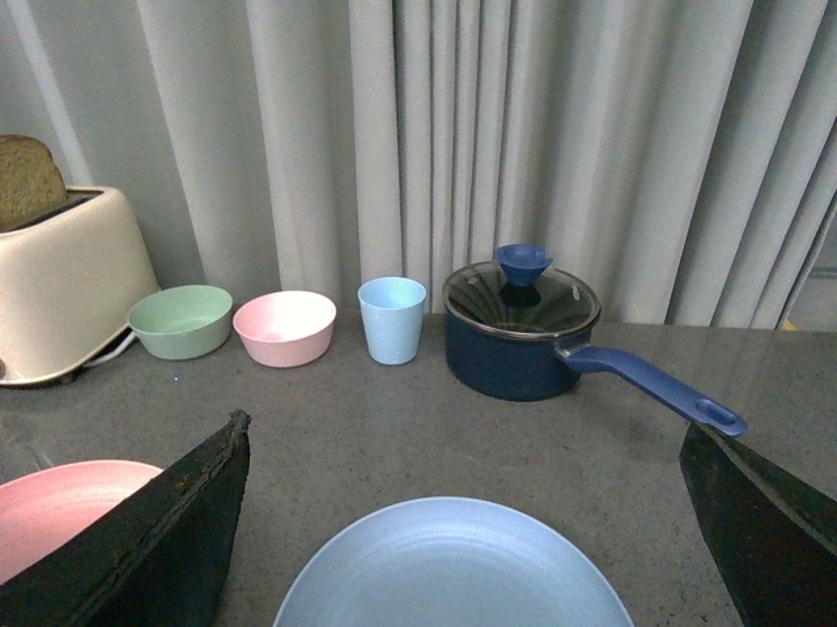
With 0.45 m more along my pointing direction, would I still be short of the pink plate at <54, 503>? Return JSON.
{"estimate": false}
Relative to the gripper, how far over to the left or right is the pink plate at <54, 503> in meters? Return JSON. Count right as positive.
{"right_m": -0.292}
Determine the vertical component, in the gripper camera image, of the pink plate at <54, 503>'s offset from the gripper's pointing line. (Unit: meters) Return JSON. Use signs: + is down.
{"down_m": 0.254}
